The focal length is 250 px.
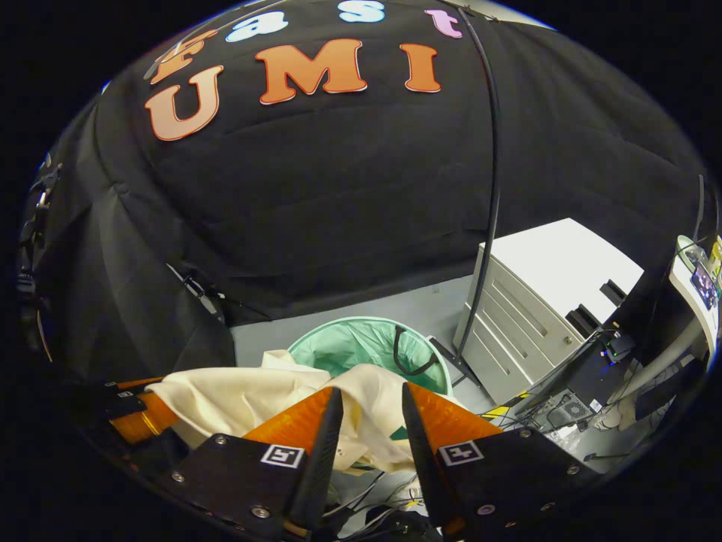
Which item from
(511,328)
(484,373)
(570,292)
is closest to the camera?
(570,292)

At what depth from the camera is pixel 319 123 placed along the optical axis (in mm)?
608

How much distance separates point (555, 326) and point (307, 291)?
0.868m

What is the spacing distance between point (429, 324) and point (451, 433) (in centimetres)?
87.7

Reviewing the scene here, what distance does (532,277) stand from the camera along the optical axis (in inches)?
18.02

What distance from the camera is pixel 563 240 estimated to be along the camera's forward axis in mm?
522

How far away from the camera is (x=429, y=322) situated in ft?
3.011

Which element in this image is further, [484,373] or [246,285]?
[246,285]

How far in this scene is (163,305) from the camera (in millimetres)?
657

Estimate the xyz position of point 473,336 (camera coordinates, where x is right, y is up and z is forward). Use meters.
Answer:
(0.381, -0.249, 0.725)

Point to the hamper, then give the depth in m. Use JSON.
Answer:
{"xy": [350, 346], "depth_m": 0.636}

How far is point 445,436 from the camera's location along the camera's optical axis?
0.076 meters

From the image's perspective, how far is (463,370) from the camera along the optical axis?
2.629 ft

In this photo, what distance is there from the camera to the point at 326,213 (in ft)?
2.600

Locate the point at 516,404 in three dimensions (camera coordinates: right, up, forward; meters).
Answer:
(0.588, -0.573, 0.633)

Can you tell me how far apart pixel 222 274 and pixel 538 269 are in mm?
1058

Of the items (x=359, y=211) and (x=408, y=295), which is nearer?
(x=359, y=211)

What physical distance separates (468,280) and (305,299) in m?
0.733
